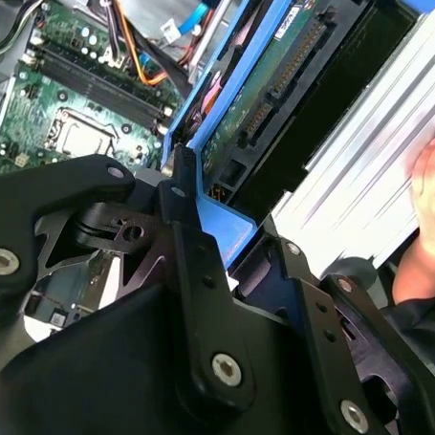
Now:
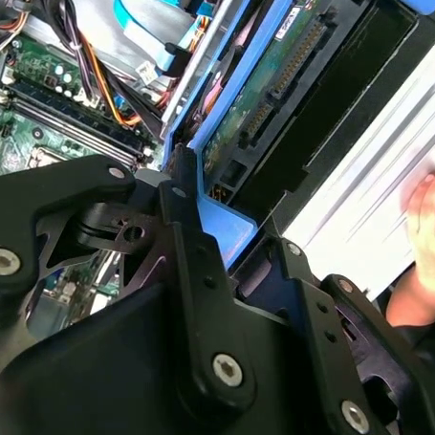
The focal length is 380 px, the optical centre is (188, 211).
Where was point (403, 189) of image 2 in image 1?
[409, 154]
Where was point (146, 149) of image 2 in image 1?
[167, 109]
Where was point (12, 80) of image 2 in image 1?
[41, 41]
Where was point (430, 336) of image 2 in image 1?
out of view
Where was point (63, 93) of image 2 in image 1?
[88, 54]
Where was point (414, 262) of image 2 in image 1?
[418, 228]
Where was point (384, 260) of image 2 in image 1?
[390, 226]
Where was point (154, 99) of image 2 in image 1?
[177, 56]
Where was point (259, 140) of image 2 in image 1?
moved
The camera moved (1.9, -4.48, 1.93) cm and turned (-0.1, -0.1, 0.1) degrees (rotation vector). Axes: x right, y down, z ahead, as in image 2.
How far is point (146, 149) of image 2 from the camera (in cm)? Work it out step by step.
In image 1: (167, 109)
Lens distortion: small
Corrected for the turn = (167, 109) rotated by (0.1, 0.1, -0.1) degrees = (167, 108)
Parallax in y = 108 - 149 = -41 px
Pixels from centre = 108 - 211 = -103 px
Depth = (focal length * move down - pixels from centre * move ahead) / parallax = (380 * (-4.48) - (-103) * 1.93) / (-41) = (-1702.4 - (-198.79)) / (-41) = -1503.61 / (-41) = 36.7 cm
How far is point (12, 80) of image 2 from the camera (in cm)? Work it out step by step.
In image 1: (41, 41)
Lens distortion: small
Corrected for the turn = (41, 41) rotated by (0.1, 0.1, -0.1) degrees = (41, 41)
Parallax in y = 41 - 80 = -39 px
Pixels from centre = 41 - 211 = -170 px
Depth = (focal length * move down - pixels from centre * move ahead) / parallax = (380 * (-4.48) - (-170) * 1.93) / (-39) = (-1702.4 - (-328.1)) / (-39) = -1374.3 / (-39) = 35.2 cm
